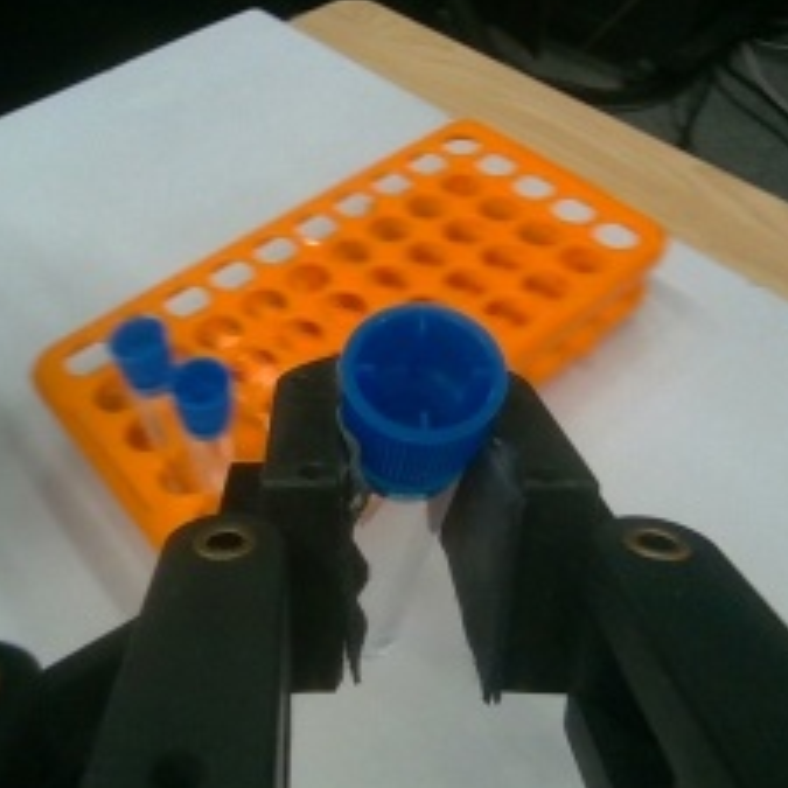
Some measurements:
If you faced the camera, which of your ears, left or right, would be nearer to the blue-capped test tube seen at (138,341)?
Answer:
right
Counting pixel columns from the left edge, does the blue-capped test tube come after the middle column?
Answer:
no
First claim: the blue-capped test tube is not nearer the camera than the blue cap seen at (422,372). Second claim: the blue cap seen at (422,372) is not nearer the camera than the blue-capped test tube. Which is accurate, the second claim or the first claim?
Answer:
the first claim
